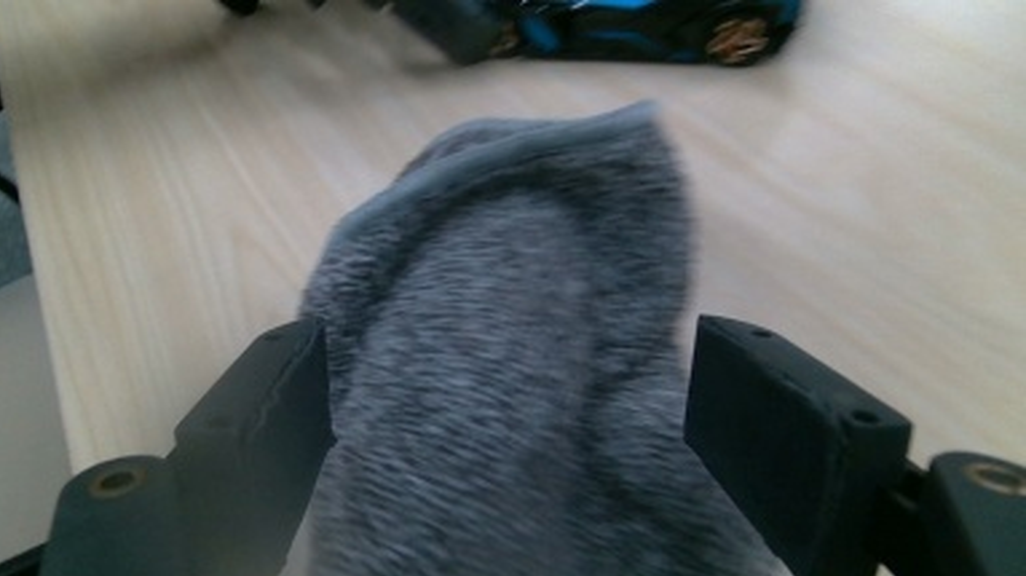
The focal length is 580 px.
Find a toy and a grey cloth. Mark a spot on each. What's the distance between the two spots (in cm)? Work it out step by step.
Toy: pixel (727, 33), depth ≈ 20.6 cm
Grey cloth: pixel (526, 518), depth ≈ 12.4 cm
Offset in the image plane ≈ 16.5 cm
Depth offset = 20.6 − 12.4 = 8.2 cm
Distance = √(offset in the image plane² + depth offset²) = √(16.5² + 8.2²) = 18.4 cm
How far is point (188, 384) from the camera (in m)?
0.179
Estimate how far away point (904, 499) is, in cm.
6.5
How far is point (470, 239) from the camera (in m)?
0.178
